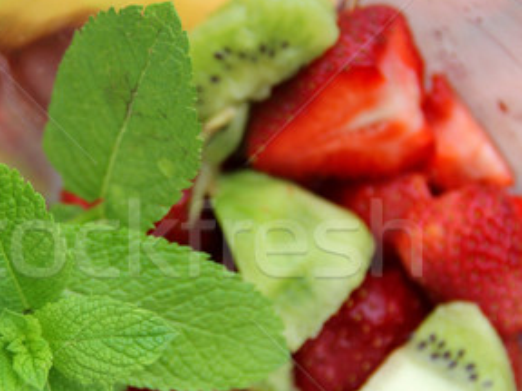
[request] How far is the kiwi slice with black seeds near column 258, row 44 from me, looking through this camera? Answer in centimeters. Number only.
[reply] 29.6
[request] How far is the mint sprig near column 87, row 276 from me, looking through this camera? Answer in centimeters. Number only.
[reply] 26.5
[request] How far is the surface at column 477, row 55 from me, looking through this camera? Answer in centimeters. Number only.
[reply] 30.2
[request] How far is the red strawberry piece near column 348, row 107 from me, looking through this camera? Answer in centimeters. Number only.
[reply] 29.3
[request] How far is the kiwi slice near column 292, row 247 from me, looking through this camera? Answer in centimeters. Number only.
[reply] 28.8
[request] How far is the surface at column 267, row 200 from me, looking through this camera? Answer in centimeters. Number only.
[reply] 29.1
